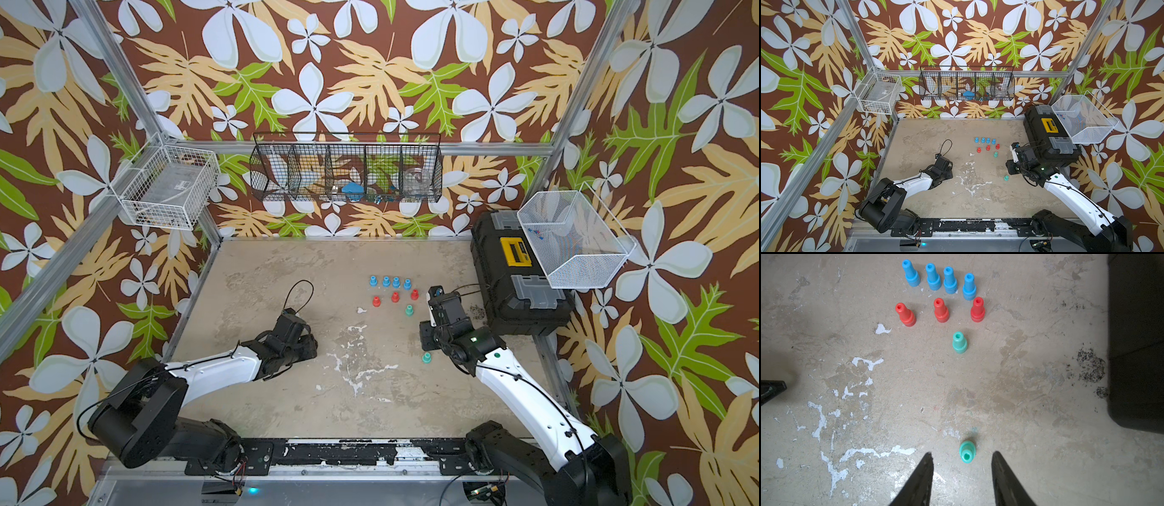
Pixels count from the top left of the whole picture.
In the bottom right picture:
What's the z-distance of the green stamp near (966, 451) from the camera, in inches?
7.7 in
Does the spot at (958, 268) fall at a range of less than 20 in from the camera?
yes
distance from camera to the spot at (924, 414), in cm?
24.3 cm
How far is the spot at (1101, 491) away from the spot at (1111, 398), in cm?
13.1 cm
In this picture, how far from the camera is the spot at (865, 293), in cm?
29.6 cm
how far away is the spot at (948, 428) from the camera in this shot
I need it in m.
0.236 m
